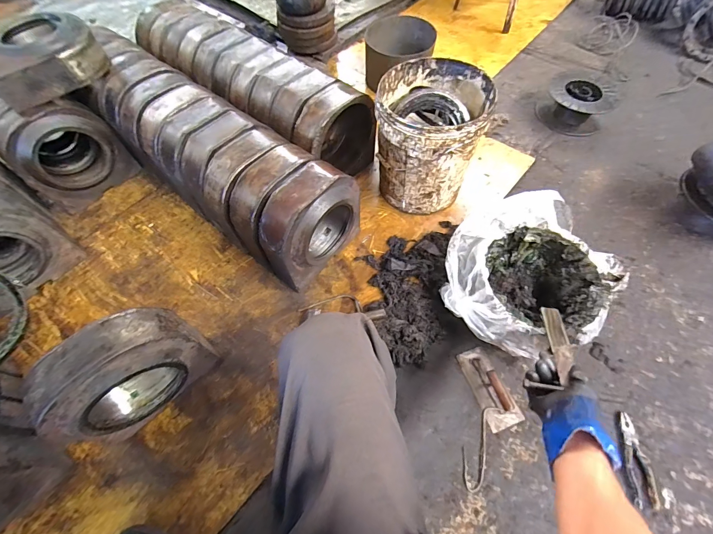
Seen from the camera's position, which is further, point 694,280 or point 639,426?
point 694,280

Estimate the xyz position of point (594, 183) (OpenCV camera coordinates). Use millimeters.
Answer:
(843, -295, 1157)

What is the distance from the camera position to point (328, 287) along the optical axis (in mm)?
975

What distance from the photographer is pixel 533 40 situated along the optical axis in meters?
1.650

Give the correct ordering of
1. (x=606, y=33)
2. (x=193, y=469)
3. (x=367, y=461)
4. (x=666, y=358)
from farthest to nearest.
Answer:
(x=606, y=33) → (x=666, y=358) → (x=193, y=469) → (x=367, y=461)

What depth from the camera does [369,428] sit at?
366mm

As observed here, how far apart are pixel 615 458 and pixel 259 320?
785 mm

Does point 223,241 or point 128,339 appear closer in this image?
point 128,339

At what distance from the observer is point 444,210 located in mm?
1104

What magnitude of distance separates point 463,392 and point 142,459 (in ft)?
2.538

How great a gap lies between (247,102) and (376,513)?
109.1cm

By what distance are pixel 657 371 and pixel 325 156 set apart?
1.172m

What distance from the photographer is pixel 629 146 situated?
4.102ft

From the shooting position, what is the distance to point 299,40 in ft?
4.912

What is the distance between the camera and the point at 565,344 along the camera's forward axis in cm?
66.5

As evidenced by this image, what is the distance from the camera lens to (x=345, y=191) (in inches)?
32.16

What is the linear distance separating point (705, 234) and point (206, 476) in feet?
5.111

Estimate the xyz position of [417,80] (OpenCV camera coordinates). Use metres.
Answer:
(0.185, -0.566, 0.991)

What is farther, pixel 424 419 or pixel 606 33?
pixel 606 33

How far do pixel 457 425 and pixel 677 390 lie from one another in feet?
1.874

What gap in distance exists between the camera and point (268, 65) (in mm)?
1026

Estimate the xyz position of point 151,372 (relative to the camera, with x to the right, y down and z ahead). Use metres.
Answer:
(-0.502, 0.259, 0.802)

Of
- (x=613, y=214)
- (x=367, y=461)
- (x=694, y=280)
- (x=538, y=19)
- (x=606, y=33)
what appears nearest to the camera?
(x=367, y=461)
